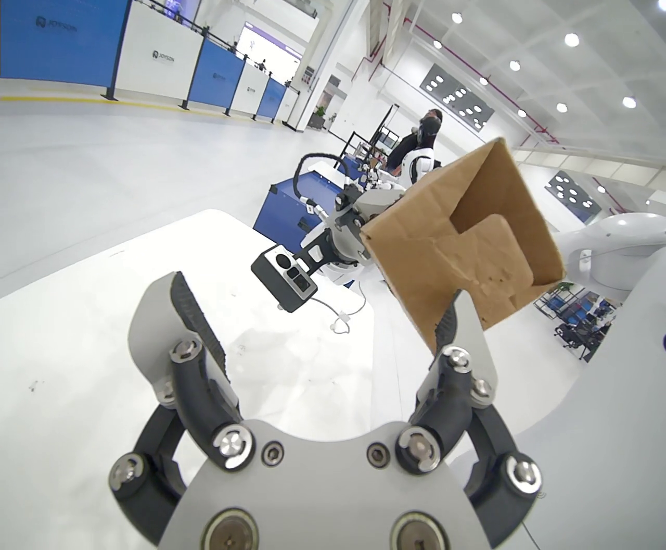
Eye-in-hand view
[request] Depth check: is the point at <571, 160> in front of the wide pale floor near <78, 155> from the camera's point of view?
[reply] no
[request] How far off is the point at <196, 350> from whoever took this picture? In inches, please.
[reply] around 3.2 in
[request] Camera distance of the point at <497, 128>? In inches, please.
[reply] around 228.7 in
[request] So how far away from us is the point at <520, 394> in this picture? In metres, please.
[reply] around 2.637 m
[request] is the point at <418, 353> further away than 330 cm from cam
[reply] no
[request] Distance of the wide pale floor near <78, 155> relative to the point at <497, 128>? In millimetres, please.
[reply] around 7828 mm
